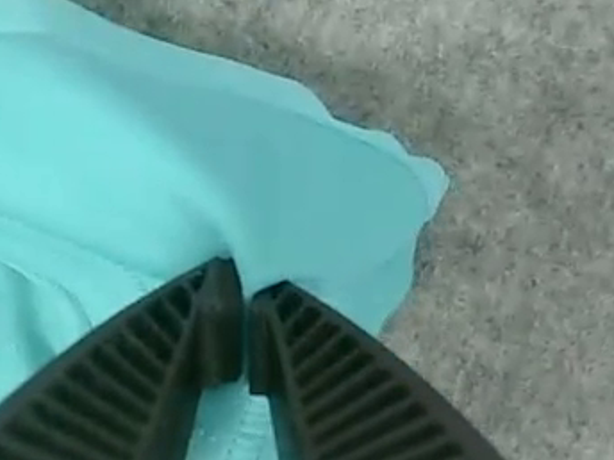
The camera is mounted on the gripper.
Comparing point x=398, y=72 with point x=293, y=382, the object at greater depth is point x=398, y=72.
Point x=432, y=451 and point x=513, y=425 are 163 mm apart.
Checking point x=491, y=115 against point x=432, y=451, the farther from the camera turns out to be point x=491, y=115.
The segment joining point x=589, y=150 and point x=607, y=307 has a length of 48 mm.
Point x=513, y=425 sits 246 mm from the camera.
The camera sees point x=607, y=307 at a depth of 247 mm.
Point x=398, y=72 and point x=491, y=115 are 31 mm apart.
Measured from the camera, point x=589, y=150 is 239 mm away.
